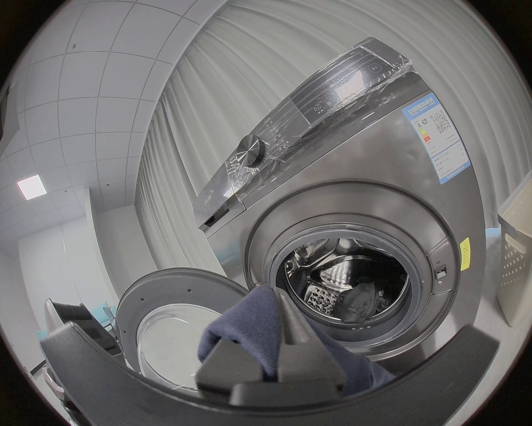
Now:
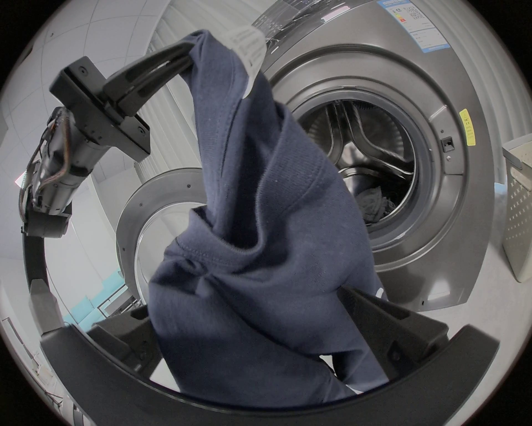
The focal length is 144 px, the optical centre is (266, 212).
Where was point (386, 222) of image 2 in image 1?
[377, 321]
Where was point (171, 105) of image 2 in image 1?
[177, 160]
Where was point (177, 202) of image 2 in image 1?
[177, 303]
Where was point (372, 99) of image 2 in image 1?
[373, 241]
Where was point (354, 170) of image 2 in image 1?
[351, 257]
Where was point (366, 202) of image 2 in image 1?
[360, 304]
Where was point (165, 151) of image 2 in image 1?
[166, 202]
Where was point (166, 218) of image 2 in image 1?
[167, 316]
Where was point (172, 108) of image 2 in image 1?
[177, 163]
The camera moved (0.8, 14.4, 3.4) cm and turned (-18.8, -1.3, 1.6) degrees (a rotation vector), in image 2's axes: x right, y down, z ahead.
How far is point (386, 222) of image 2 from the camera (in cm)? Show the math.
Match in image 1: (377, 321)
Lens distortion: too large to triangulate
Depth by eye ~ 26.9 cm
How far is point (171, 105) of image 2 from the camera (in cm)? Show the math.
Match in image 1: (177, 160)
Lens distortion: too large to triangulate
Depth by eye ~ 107.3 cm
